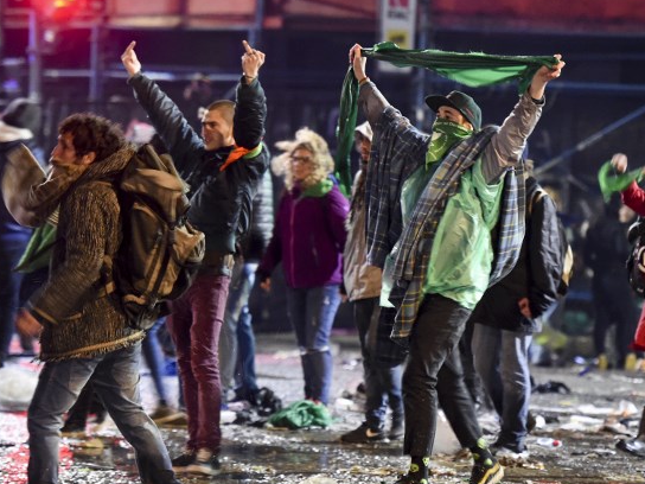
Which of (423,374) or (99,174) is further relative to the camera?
(423,374)

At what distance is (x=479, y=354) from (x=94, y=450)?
2539 millimetres

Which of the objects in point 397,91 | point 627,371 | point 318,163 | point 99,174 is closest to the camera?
point 99,174

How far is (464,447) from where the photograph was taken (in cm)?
1605

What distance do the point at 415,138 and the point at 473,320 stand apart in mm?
3132

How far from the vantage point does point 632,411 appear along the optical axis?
22.2 meters

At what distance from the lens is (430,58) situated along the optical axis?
613 inches

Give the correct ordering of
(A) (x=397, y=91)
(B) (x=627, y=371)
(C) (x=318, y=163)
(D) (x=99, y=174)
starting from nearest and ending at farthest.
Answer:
(D) (x=99, y=174) → (C) (x=318, y=163) → (B) (x=627, y=371) → (A) (x=397, y=91)

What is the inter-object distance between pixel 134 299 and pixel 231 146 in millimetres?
4041

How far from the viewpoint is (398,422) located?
62.4 feet

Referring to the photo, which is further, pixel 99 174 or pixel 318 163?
pixel 318 163

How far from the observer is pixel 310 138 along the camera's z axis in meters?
20.2

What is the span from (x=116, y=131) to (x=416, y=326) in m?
2.45

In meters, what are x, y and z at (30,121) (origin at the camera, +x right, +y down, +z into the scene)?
(-2.50, -1.03, 24.35)

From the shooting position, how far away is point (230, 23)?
36987mm

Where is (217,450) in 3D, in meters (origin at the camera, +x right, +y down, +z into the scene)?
(-0.58, 1.16, 15.82)

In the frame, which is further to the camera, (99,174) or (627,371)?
(627,371)

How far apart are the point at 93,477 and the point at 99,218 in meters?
3.68

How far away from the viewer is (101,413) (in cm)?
1923

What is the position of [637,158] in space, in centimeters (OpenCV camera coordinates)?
(399, -106, 3610)

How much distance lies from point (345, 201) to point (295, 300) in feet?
2.74

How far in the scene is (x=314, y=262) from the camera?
67.1 feet

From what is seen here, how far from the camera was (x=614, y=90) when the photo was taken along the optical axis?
1377 inches
